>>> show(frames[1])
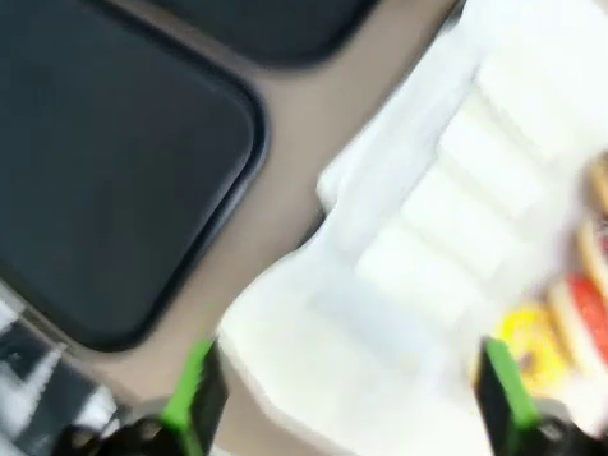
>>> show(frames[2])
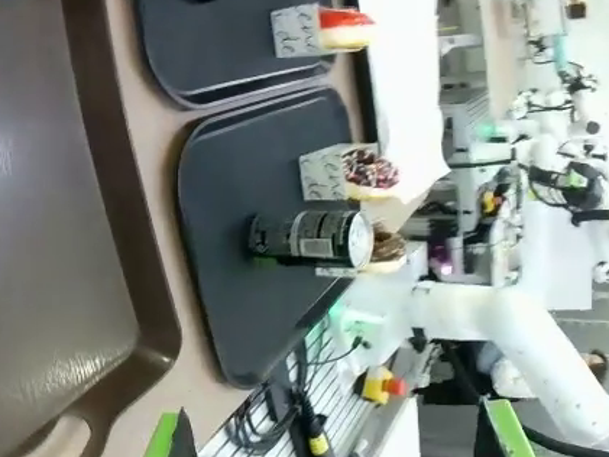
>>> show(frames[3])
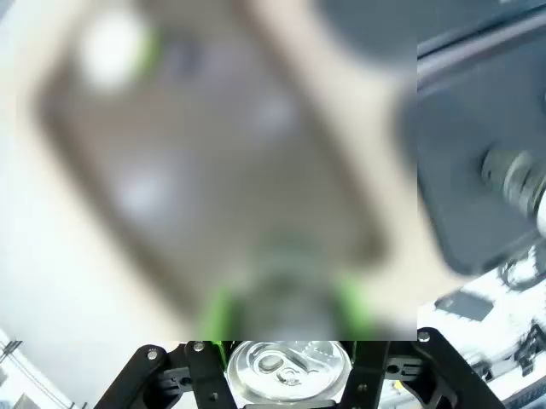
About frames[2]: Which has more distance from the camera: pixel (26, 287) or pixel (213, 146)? pixel (213, 146)
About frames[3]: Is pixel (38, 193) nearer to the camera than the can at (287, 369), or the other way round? can at (287, 369)
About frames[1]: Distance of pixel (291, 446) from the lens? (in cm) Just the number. 36.7
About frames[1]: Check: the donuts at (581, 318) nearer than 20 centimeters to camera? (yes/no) no
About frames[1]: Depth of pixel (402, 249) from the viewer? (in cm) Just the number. 32.3
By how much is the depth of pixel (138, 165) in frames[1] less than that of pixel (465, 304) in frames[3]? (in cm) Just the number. 16.8
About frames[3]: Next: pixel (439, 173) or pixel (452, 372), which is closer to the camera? pixel (452, 372)
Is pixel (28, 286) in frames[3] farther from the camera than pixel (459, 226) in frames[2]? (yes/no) no
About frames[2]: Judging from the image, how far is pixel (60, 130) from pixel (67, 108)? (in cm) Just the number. 1.7
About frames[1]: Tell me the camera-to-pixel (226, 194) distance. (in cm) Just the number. 36.1
